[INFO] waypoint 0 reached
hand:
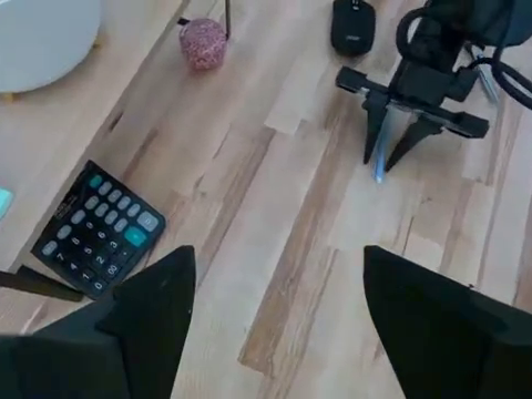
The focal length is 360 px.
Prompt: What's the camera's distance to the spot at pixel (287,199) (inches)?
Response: About 17.8 in

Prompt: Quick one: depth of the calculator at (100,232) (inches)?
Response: About 15.8 in

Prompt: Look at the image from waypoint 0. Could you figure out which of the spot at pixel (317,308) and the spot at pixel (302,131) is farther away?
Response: The spot at pixel (302,131)

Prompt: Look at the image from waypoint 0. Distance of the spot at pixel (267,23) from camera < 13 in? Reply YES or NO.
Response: NO

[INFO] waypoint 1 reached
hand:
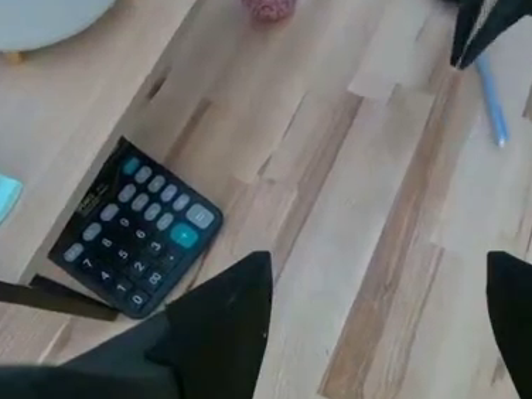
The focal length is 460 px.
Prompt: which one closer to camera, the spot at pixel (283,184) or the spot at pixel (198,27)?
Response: The spot at pixel (283,184)

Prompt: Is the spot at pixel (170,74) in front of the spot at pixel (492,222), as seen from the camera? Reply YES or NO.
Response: NO

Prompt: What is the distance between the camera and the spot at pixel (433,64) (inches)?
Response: About 18.9 in

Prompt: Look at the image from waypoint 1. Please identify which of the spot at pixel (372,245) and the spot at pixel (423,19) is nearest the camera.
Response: The spot at pixel (372,245)

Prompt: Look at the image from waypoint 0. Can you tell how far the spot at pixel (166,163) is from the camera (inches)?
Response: About 17.7 in

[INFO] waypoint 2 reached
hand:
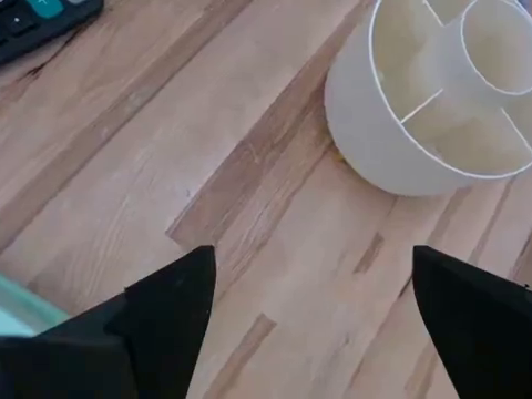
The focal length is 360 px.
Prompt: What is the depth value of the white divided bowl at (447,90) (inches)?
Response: About 8.6 in

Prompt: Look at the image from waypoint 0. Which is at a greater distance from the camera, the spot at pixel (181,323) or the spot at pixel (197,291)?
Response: The spot at pixel (197,291)

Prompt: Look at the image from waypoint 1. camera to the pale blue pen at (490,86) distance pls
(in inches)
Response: About 18.2 in

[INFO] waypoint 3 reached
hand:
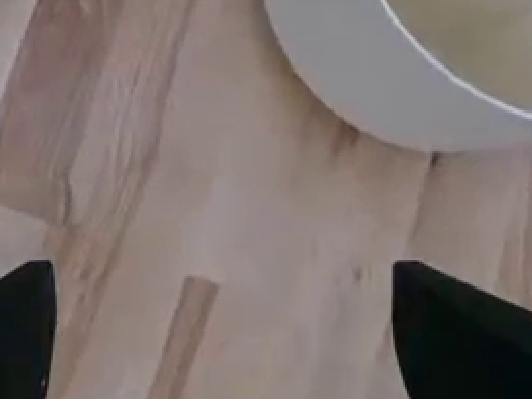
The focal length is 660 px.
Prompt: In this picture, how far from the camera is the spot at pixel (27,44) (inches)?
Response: About 9.7 in

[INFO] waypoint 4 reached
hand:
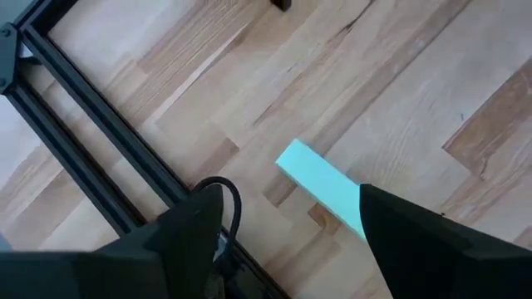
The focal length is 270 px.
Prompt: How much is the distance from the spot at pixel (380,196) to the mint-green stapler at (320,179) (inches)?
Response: About 4.5 in

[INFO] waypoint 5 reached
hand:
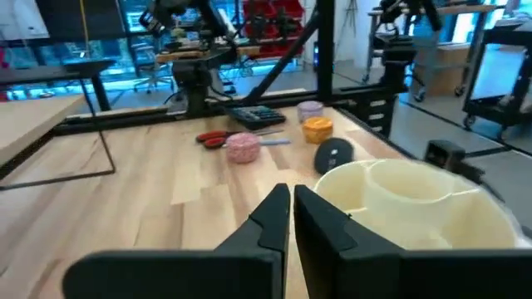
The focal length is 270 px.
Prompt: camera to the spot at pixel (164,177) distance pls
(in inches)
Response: About 18.6 in

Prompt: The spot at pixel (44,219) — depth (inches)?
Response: About 15.1 in

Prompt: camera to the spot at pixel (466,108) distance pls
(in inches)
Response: About 89.7 in

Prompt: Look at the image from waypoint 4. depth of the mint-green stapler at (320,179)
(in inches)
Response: About 8.1 in

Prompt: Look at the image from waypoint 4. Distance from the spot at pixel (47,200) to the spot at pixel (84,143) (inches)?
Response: About 2.8 in

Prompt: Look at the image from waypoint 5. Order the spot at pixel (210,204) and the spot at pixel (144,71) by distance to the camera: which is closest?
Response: The spot at pixel (210,204)

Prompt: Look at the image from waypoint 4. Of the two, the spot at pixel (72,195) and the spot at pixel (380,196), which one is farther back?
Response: The spot at pixel (72,195)

